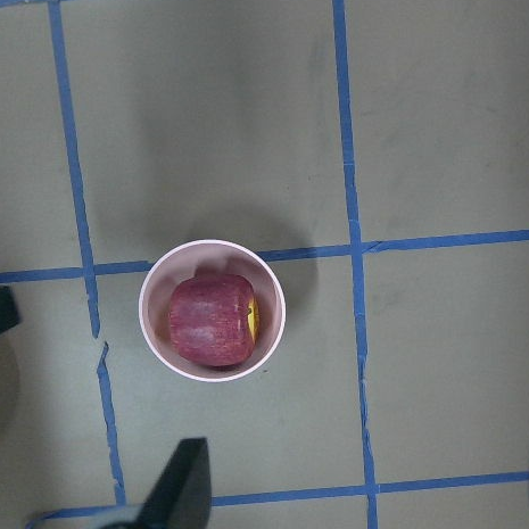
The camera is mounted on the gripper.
### distance gripper fingertips→the bowl at (209, 255)? No need to be exact.
0.33 meters

### distance gripper fingertips→the apple? No need to be exact.
0.28 meters

